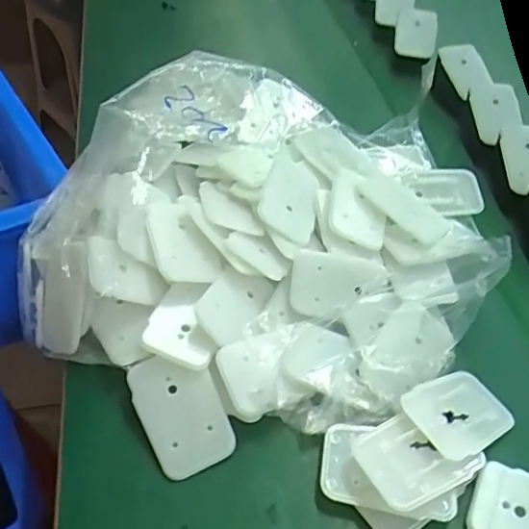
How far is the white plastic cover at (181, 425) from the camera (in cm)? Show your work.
Edge pixels: (155, 355), (207, 468)
Physical span ≈ 7.0 cm
Span in the image = √((207 - 155)² + (468 - 355)²) = 124 px
Focal length ≈ 560 px
Depth = focal length × physical span / span in the image = 560 × 7.0 / 124 = 31.6 cm
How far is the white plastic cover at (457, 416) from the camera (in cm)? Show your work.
Edge pixels: (425, 382), (483, 449)
Physical span ≈ 5.0 cm
Span in the image = √((483 - 425)² + (449 - 382)²) = 89 px
Depth = focal length × physical span / span in the image = 560 × 5.0 / 89 = 31.5 cm
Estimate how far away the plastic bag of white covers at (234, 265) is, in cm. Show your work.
Edge pixels: (417, 110), (132, 405)
Physical span ≈ 27.9 cm
Span in the image = √((417 - 132)² + (405 - 110)²) = 410 px
Depth = focal length × physical span / span in the image = 560 × 27.9 / 410 = 38.1 cm
